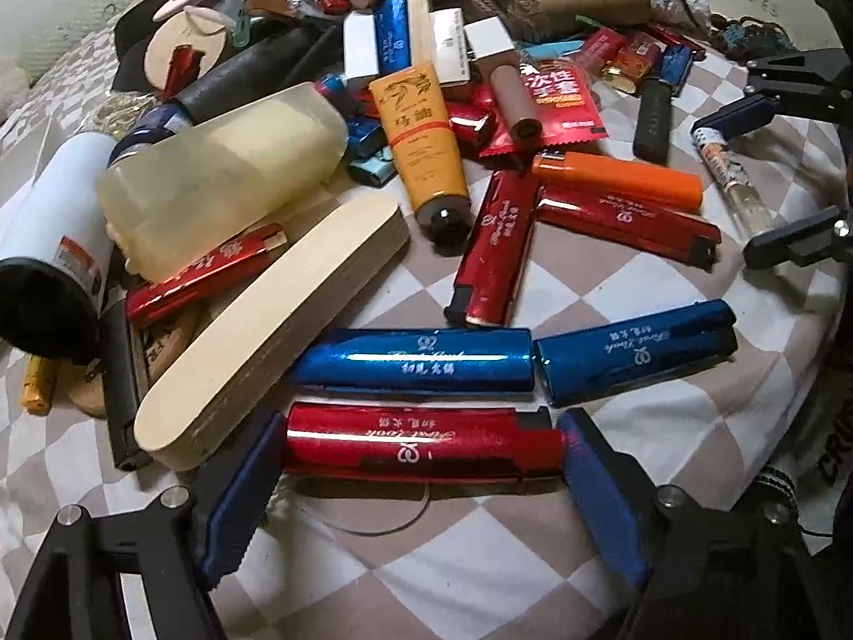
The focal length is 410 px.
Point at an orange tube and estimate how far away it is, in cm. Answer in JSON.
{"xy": [422, 137], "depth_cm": 16.3}
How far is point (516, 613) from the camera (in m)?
0.090
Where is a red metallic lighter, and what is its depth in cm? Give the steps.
Position in the image: (415, 441)
Opposite edges: (423, 483), (425, 407)
Size in pixels = sqrt((425 - 423)^2 + (483 - 407)^2) = 76 px
True size ≈ 2.1 cm
Distance = focal length * true size / size in pixels = 410 * 2.1 / 76 = 11.3 cm
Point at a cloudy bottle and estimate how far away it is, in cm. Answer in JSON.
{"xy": [224, 178], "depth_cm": 14.7}
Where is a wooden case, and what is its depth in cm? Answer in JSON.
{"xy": [277, 316], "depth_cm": 12.4}
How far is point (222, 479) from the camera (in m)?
0.076
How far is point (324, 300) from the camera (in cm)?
13.3
